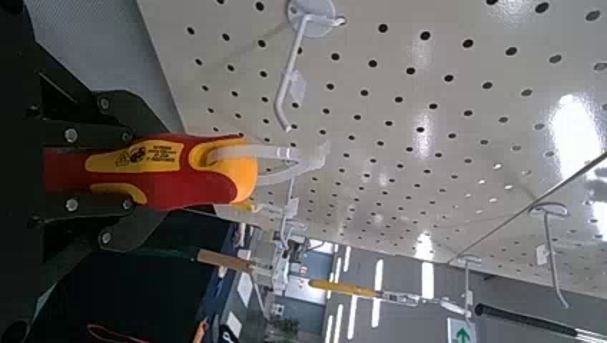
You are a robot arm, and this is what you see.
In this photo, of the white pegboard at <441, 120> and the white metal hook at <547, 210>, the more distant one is the white metal hook.
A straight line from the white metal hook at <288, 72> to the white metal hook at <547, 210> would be 332 millimetres long.
